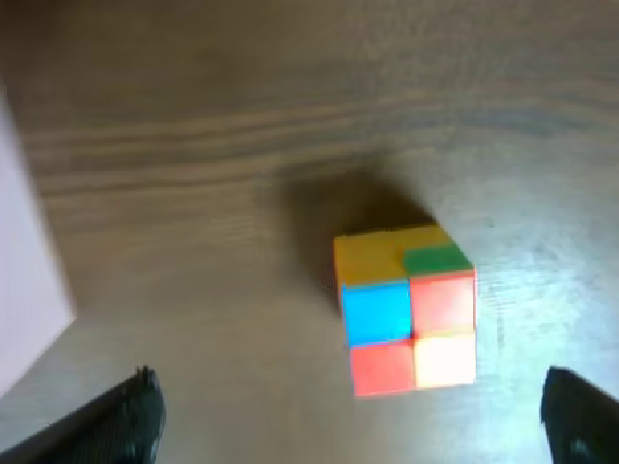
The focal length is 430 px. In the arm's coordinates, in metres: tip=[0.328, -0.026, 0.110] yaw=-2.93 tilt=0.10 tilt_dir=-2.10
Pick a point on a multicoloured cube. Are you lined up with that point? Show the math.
Multicoloured cube: at (406, 272)
Spot straight below the gripper: (326, 228)
Offset right in the picture ≈ 0.029 m
Offset up in the picture ≈ -0.003 m
Picture right, in the arm's axes = (cos(yaw), sin(yaw)) = (cos(-2.93), sin(-2.93)) = (-0.978, -0.210)
Picture up, in the arm's axes = (-sin(yaw), cos(yaw)) = (0.210, -0.978)
Move = offset right * picture right + offset up * picture up = 0.029 * (-0.978, -0.210) + (-0.003) * (0.210, -0.978) = (-0.029, -0.003) m
Target = tip + move = (0.328, -0.026) + (-0.029, -0.003) = (0.299, -0.029) m
Length of the move = sqrt((-0.029)^2 + (-0.003)^2) = 0.029 m
Lined up (within 0.02 m)? 0.029 >= 0.02, so no
